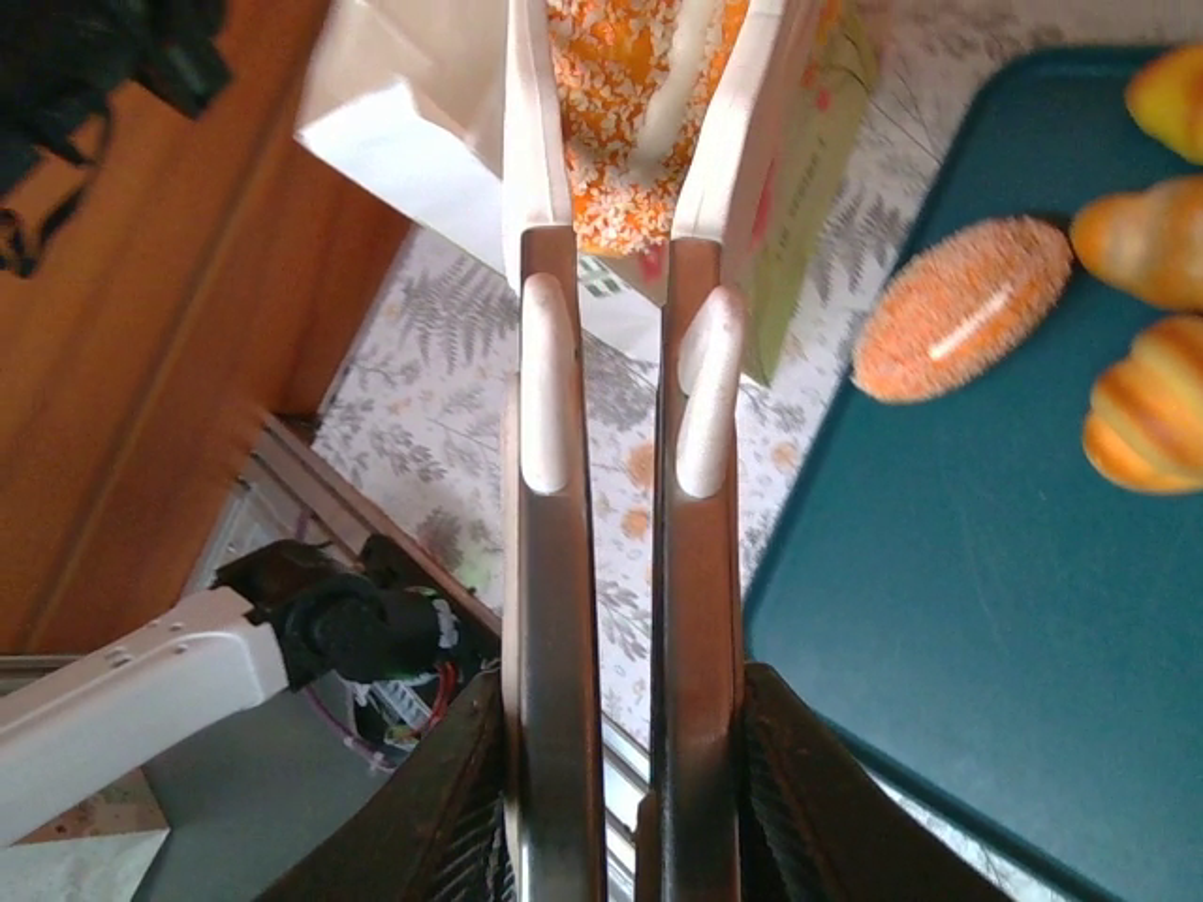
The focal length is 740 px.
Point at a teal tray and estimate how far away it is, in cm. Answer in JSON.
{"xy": [984, 611], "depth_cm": 34.8}
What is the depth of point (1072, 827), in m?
0.314
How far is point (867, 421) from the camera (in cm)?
39.9
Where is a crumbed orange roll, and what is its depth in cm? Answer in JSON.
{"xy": [641, 64], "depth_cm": 12.6}
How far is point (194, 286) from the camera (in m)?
0.619
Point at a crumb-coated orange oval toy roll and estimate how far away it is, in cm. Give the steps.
Location: (980, 290)
Opposite edges: (919, 257), (997, 357)
Size in pixels = sqrt((997 - 919)^2 + (357 - 257)^2) = 127 px
Physical size: about 6.0 cm
Distance = focal length * physical size / size in pixels = 740 * 6.0 / 127 = 35.0 cm
